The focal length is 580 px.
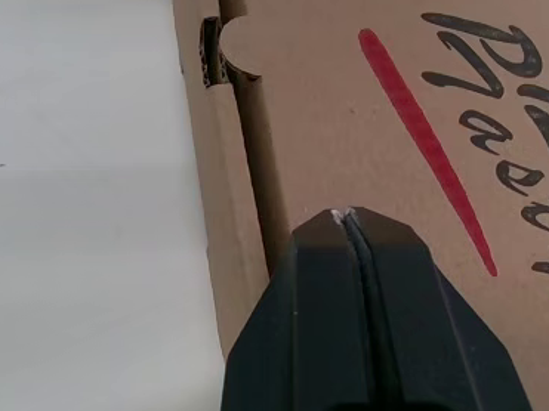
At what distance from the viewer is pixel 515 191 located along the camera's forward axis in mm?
119

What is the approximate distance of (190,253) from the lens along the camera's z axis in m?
0.157

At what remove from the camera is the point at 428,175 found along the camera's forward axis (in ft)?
0.370

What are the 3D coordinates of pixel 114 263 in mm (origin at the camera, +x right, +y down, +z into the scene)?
(-42, 15, 155)

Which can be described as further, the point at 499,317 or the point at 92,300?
the point at 92,300

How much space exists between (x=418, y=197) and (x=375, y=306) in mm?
47

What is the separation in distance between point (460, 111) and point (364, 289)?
67mm

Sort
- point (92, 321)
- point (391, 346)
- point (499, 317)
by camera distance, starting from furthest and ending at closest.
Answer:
1. point (92, 321)
2. point (499, 317)
3. point (391, 346)

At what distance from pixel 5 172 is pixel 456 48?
0.409 ft

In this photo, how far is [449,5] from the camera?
138 mm

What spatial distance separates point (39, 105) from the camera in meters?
0.174

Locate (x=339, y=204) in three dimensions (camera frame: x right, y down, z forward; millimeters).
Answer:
(12, 0, 104)

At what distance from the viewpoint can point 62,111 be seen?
0.569 feet

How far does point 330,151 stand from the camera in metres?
0.109

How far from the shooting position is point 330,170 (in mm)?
107

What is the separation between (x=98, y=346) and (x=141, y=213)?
37mm

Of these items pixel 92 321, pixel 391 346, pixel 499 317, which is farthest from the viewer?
pixel 92 321

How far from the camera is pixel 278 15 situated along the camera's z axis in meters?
0.122

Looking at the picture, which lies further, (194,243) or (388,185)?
(194,243)

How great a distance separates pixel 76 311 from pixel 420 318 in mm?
107

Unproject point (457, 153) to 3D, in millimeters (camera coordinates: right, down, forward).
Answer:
(38, -11, 118)

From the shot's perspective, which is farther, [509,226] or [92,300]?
[92,300]
